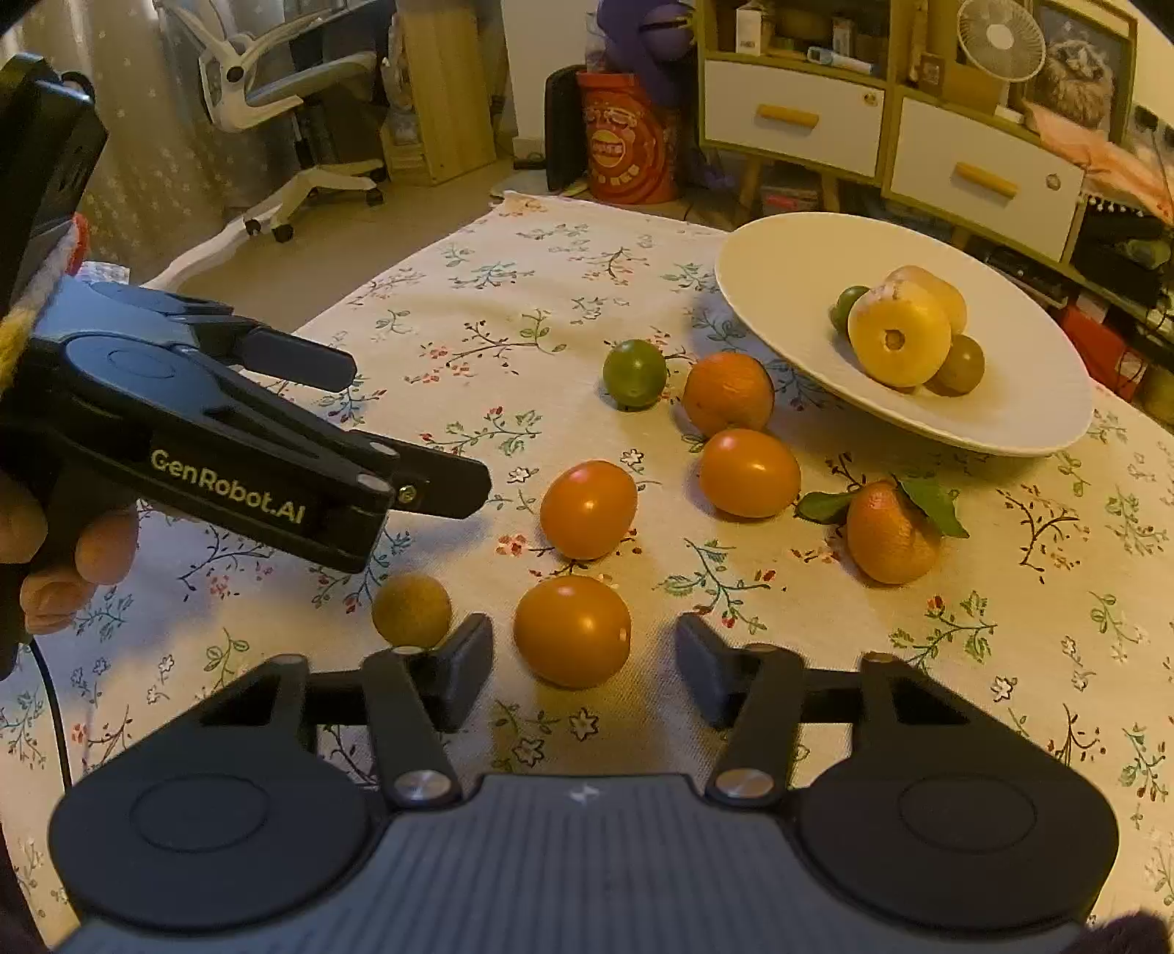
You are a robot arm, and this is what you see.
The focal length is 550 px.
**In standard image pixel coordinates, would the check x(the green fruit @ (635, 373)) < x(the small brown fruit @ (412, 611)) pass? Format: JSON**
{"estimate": "no"}

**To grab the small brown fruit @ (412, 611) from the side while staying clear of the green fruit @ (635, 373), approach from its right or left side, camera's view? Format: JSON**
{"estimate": "left"}

